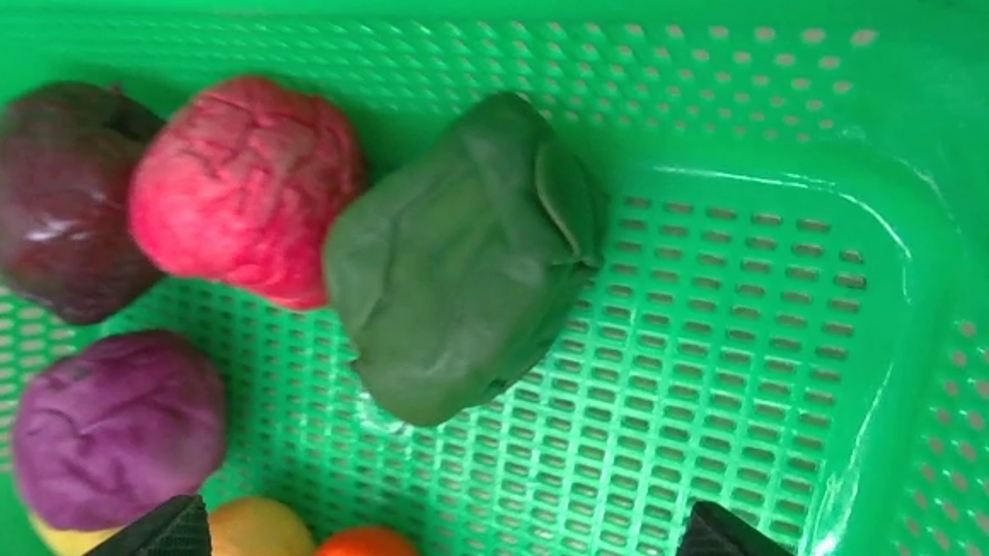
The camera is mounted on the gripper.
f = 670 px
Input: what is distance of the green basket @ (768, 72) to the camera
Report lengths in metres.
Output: roughly 0.127 metres
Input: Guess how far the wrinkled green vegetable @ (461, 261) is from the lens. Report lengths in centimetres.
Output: roughly 16.6 centimetres
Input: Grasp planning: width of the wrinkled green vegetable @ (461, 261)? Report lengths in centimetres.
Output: roughly 7.7 centimetres
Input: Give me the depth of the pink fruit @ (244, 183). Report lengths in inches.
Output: roughly 7.1 inches
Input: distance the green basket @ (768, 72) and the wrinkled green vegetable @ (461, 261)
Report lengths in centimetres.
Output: roughly 7.7 centimetres
